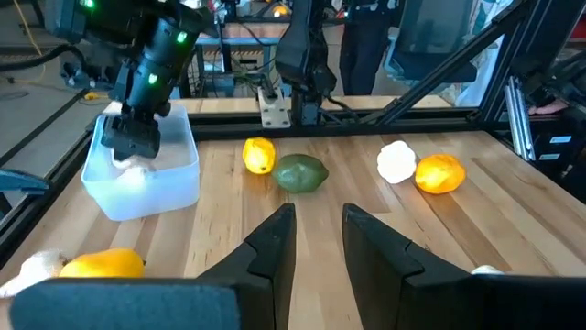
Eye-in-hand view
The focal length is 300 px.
The green fruit: how far in front of the fingers, along the direction the hand points? I need it in centimeters.
27.0cm.

Distance between end-effector fingertips and the garlic bulb seen at <396, 159>? I need it in centimeters.
34.1cm.

In which direction and by how much should the end effector translate sideways to align with the green fruit? I need it in centimeters.
0.5cm left.

